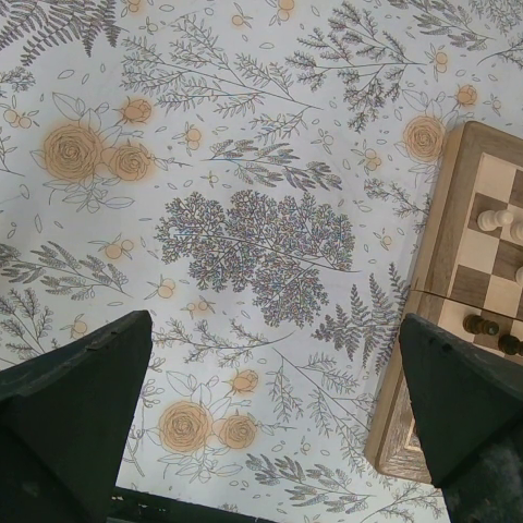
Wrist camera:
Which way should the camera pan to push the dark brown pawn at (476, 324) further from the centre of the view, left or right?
left

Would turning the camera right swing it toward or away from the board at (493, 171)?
toward

